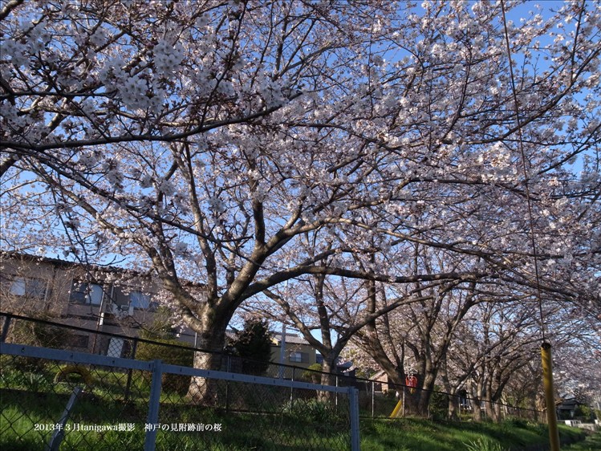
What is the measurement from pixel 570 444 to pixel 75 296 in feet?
76.8

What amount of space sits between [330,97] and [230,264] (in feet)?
14.9

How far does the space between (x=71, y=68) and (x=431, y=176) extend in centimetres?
561

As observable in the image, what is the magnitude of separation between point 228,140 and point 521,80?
5034mm

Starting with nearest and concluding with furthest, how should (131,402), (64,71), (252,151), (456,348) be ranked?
(64,71), (131,402), (252,151), (456,348)

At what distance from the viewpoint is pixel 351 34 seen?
819cm

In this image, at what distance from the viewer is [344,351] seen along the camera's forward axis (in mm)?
24358

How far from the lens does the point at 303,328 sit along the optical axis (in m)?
14.7

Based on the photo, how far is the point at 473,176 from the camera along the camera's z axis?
26.0ft

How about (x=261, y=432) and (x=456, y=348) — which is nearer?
(x=261, y=432)

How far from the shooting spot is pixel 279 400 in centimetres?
637

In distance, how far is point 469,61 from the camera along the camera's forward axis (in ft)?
24.6

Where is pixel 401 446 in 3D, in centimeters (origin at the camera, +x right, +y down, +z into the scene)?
(188, 412, 914)

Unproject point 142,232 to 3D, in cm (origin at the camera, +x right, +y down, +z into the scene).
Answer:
(-255, 11, 792)

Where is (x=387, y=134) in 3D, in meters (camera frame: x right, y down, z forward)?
(1.30, -1.37, 7.39)

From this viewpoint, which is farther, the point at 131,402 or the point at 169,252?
the point at 169,252

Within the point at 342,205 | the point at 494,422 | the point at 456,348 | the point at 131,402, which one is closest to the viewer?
the point at 131,402

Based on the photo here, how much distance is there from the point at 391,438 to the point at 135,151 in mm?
7940

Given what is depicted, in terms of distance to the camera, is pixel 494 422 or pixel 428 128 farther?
pixel 494 422

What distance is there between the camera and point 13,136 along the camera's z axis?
4846mm

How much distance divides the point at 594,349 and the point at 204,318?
1826 cm

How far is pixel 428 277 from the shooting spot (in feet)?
29.3

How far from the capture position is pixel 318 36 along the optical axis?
30.1ft
